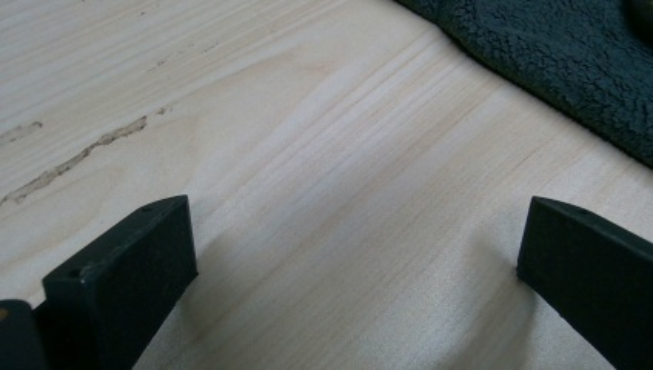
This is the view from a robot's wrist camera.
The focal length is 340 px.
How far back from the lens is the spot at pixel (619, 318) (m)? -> 0.06 metres.
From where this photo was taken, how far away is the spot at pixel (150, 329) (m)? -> 0.07 metres.
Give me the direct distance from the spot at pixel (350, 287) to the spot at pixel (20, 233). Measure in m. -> 0.10 metres.
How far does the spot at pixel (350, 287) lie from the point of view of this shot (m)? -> 0.10 metres.
